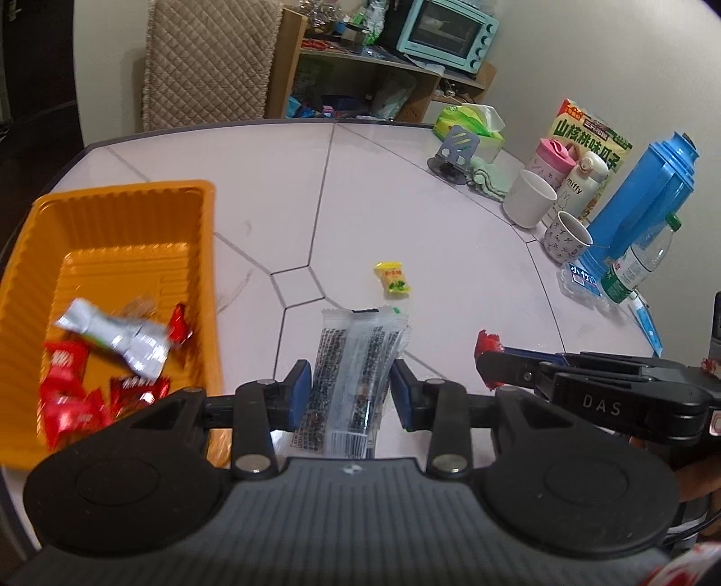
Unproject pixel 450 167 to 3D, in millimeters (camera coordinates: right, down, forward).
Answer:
(197, -234, 623)

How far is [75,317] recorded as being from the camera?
220mm

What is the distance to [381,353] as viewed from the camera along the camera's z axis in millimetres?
154

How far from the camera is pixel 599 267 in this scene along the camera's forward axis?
53.5 centimetres

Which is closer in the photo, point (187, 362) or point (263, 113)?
point (187, 362)

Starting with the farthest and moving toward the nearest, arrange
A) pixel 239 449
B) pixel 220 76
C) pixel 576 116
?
pixel 220 76, pixel 576 116, pixel 239 449

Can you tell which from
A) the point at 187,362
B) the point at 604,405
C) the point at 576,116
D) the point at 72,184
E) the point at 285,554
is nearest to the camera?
the point at 285,554

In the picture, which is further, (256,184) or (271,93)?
(271,93)

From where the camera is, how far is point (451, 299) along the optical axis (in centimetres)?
40.0

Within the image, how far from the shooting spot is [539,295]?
461mm

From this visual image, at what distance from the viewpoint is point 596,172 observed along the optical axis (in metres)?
0.48

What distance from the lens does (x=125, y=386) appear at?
0.22 metres

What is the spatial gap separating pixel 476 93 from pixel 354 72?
56.3 cm

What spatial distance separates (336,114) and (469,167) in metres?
0.77

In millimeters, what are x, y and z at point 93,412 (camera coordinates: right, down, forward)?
(-197, 97, 186)

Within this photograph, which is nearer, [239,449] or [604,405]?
[239,449]

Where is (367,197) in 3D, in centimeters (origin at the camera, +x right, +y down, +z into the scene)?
(2.3, -12.8, 48.2)

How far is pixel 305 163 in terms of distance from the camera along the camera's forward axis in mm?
497

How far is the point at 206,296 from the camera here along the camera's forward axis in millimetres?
235

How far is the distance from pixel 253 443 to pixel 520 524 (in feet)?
0.19

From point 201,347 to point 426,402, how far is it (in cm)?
17.2

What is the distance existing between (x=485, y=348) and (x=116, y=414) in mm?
280

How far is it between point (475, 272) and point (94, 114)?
1441mm
